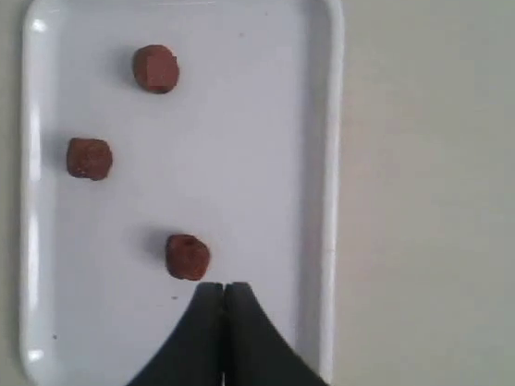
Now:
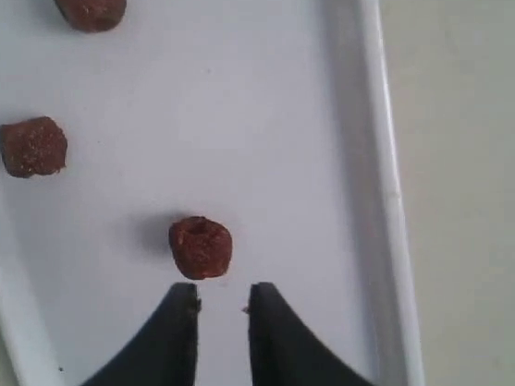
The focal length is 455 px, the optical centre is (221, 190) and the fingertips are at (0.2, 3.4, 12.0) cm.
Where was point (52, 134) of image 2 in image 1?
[104, 153]
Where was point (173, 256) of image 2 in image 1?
[165, 258]
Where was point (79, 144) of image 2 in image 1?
[120, 165]
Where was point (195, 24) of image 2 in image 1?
[219, 102]
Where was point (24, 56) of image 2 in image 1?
[101, 97]
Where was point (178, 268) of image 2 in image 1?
[167, 267]
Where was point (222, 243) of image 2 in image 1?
[202, 255]
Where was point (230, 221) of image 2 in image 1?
[210, 242]
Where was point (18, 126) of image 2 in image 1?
[84, 141]
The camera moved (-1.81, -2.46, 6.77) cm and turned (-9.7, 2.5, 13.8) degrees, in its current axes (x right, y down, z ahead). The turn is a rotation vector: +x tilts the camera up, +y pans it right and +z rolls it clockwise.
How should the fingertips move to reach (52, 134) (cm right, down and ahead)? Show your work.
In image 1: (104, 153)
Lens distortion: small
Corrected for the turn = (104, 153) rotated by (9.7, -2.5, -13.8) degrees = (65, 106)
Parallax in y = 106 - 134 = -28 px
Pixels from centre = 106 - 190 = -84 px
Depth = (focal length * move down - pixels from centre * move ahead) / parallax = (455 * (-2.46) - (-84) * 6.77) / (-28) = (-1119.3 - (-568.68)) / (-28) = -550.62 / (-28) = 19.7 cm
Right of the camera = (x - centre x) * depth / focal length = (52 - 221) * 19.7 / 455 = -7.3 cm
Down from the camera = (y - centre y) * depth / focal length = (134 - 190) * 19.7 / 455 = -2.4 cm
Offset = (right, down, depth) - fingertips = (-7.3, -2.4, 19.7) - (0.2, 3.4, 12.0) = (-7.5, -5.8, 7.7) cm
Between the fingers? no
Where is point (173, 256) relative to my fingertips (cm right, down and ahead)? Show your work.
In image 1: (165, 258)
Lens distortion: small
Corrected for the turn = (165, 258) rotated by (9.7, -2.5, -13.8) degrees = (154, 195)
Parallax in y = 195 - 256 = -61 px
Pixels from centre = 195 - 190 = 5 px
Depth = (focal length * move down - pixels from centre * move ahead) / parallax = (455 * (-2.46) - 5 * 6.77) / (-61) = (-1119.3 - 33.85) / (-61) = -1153.15 / (-61) = 18.9 cm
Right of the camera = (x - centre x) * depth / focal length = (173 - 221) * 18.9 / 455 = -2.0 cm
Down from the camera = (y - centre y) * depth / focal length = (256 - 190) * 18.9 / 455 = 2.7 cm
Offset = (right, down, depth) - fingertips = (-2.0, 2.7, 18.9) - (0.2, 3.4, 12.0) = (-2.2, -0.7, 6.9) cm
Between the fingers? no
